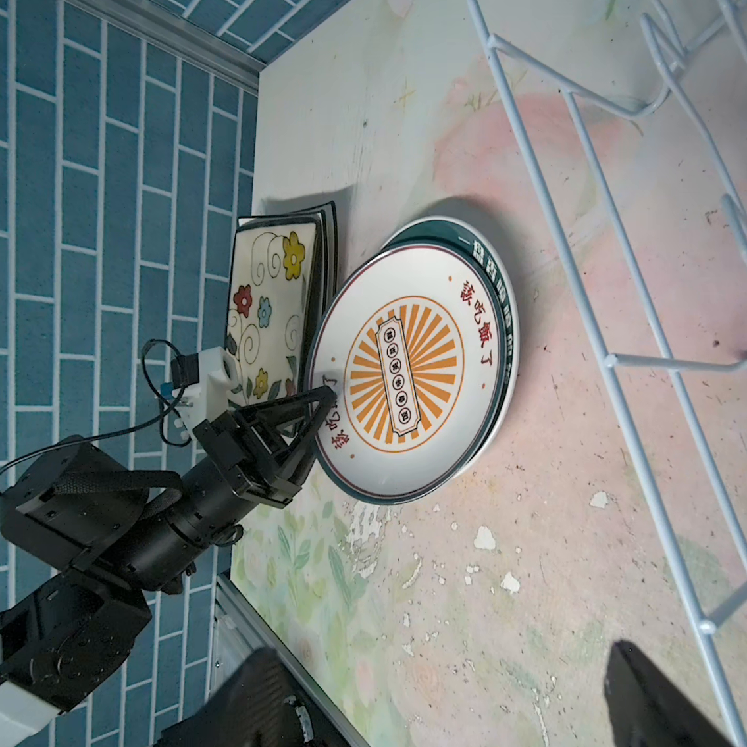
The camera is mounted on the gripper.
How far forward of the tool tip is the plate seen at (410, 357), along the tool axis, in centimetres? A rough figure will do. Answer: Approx. 29 cm
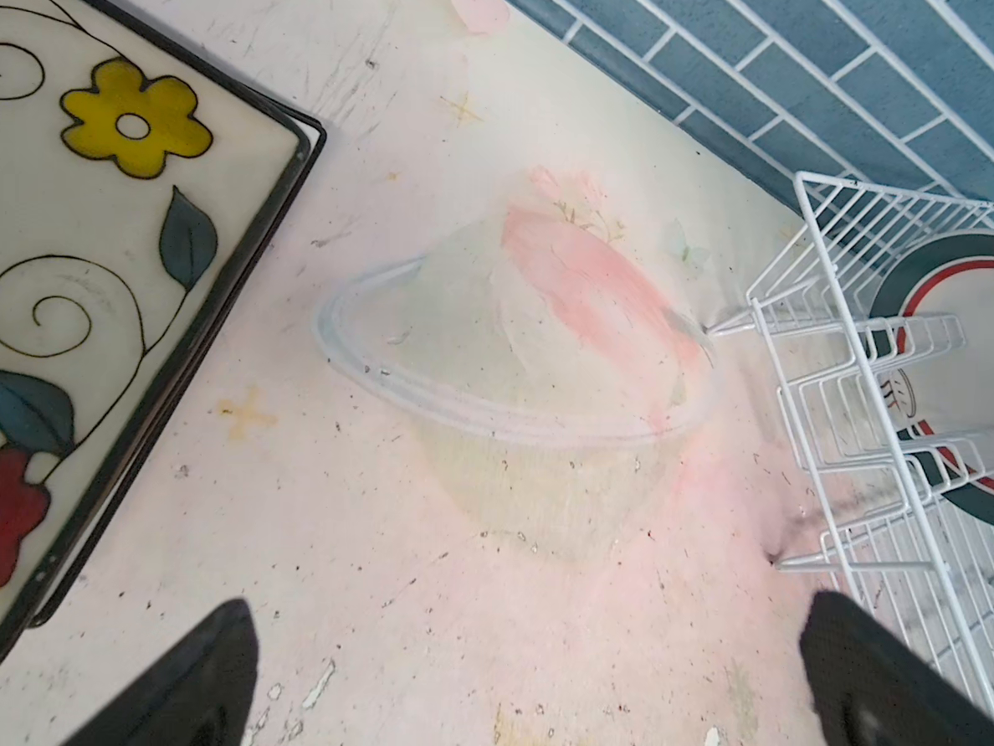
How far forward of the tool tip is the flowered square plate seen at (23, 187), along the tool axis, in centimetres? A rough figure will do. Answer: Approx. 14 cm
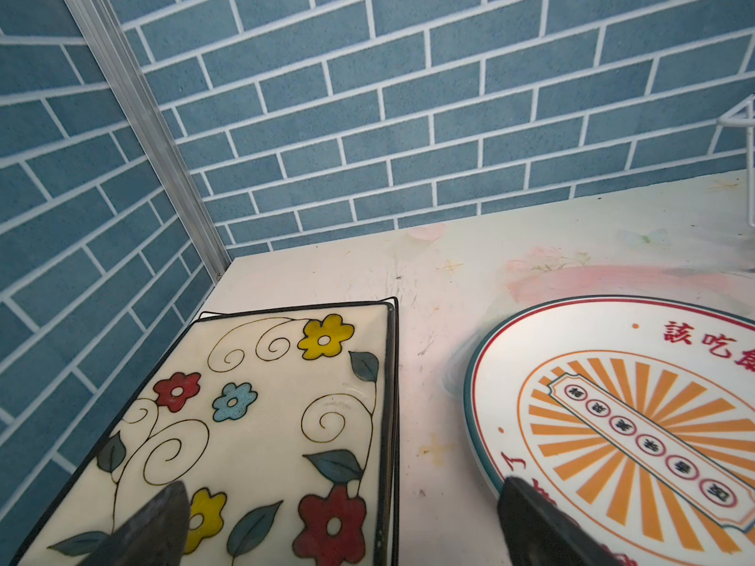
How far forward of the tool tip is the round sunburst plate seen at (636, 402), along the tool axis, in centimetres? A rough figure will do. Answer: Approx. 10 cm
